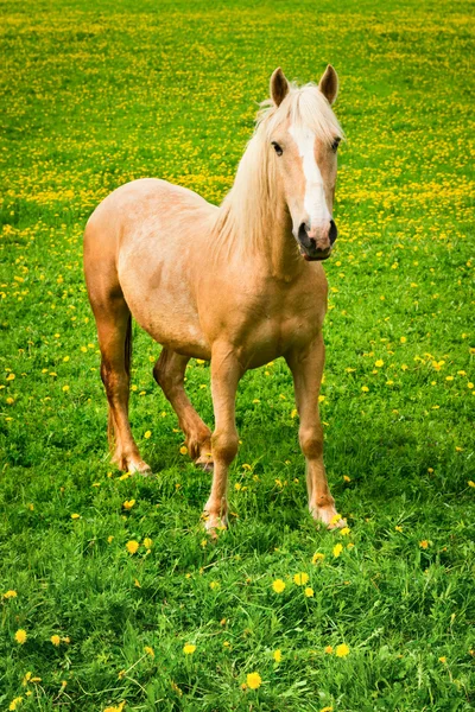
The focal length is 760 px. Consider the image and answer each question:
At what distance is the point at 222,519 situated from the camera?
4699 millimetres

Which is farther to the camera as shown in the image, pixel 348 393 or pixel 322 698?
pixel 348 393

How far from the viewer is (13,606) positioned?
12.2ft

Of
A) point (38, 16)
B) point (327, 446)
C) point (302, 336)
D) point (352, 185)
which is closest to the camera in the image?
point (302, 336)

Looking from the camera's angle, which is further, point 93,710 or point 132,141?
point 132,141

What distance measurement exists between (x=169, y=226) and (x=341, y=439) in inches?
80.1

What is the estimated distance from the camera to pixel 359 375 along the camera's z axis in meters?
7.08

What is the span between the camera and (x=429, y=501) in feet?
15.5

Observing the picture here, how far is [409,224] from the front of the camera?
11828 millimetres

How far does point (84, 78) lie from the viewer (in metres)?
23.6

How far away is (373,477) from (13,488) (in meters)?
2.46

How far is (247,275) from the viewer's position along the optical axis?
4.38 meters

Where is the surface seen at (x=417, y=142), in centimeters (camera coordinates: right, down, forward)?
(407, -483, 1717)

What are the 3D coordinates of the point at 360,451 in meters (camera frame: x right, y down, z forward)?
(0.89, 0.69, 5.49)

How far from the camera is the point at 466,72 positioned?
911 inches

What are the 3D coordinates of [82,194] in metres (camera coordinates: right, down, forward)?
(-2.92, -3.06, 14.30)

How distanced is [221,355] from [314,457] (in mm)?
891

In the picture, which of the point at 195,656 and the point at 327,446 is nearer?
the point at 195,656

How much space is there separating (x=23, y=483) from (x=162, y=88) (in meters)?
19.6

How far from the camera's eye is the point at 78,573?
13.2 ft

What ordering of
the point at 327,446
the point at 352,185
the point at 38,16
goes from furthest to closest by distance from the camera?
the point at 38,16 > the point at 352,185 > the point at 327,446

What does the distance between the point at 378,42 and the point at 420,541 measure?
25871mm

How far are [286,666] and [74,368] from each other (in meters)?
4.65
